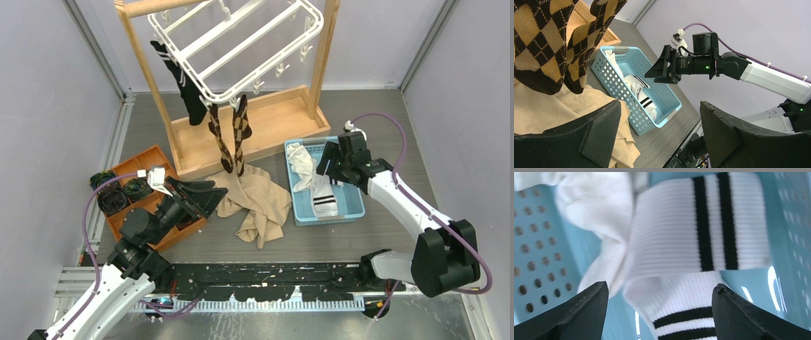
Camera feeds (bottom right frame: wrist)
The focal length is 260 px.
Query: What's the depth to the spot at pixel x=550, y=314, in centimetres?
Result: 9.7
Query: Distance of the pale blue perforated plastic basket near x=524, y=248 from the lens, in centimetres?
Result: 21.0
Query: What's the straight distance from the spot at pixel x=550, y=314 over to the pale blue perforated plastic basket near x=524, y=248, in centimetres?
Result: 13.5
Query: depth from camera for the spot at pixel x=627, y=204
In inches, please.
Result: 8.3
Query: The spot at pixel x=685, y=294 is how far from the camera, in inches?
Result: 8.6
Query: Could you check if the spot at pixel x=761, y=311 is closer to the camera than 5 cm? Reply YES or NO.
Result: NO
